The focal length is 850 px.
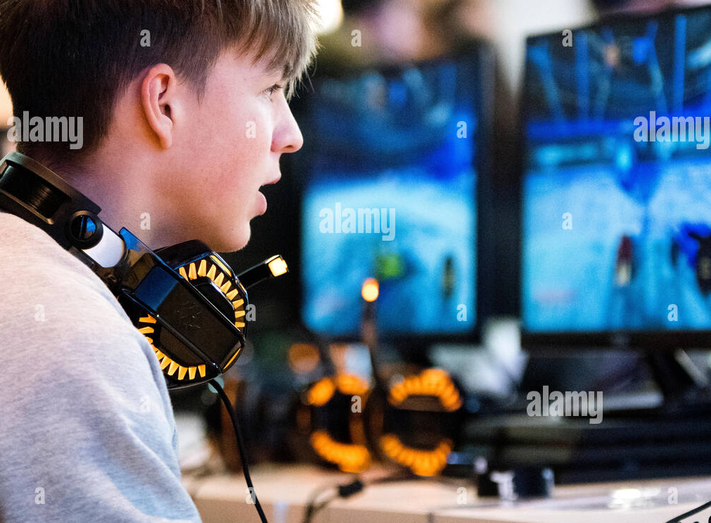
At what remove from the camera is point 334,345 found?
5.49ft

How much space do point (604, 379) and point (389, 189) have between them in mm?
524

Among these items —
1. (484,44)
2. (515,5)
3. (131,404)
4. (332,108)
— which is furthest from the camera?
(515,5)

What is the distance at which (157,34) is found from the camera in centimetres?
74

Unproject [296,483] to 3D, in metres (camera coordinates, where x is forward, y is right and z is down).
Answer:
(1.22, -0.08, 0.32)

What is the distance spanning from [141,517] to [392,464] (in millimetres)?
757

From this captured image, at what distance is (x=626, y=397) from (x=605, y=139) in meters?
0.44

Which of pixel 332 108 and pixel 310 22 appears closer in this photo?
pixel 310 22

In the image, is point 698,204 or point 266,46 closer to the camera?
point 266,46

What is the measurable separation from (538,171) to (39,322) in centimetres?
92

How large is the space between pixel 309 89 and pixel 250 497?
0.57 m

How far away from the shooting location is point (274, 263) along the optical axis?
83 cm

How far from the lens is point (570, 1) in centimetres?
376

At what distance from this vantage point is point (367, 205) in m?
1.52

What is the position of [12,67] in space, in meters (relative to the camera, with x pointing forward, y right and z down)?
(0.77, -0.31, -0.18)

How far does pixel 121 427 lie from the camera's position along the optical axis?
53 centimetres

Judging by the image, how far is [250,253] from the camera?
1.24 meters

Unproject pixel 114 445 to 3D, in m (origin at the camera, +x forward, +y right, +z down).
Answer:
(0.53, -0.15, 0.11)

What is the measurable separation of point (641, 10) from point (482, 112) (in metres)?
0.29

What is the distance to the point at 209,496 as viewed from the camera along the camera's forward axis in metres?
1.15

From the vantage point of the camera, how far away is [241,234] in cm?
82

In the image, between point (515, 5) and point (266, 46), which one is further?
point (515, 5)

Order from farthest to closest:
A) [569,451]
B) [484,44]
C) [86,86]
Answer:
[484,44]
[569,451]
[86,86]
